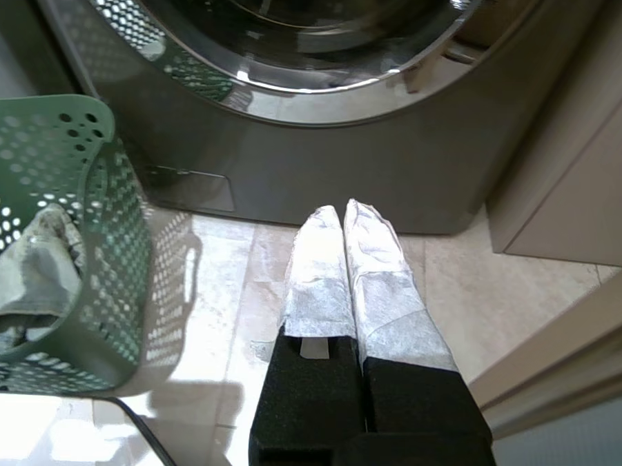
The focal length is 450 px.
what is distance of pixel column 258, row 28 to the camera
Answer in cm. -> 53.2
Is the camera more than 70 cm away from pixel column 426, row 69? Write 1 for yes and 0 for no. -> 0
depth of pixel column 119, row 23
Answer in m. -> 0.545
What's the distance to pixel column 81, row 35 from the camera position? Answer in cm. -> 58.3
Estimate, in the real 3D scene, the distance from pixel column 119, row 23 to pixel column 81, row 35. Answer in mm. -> 77
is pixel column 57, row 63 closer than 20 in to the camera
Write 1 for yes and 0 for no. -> 0
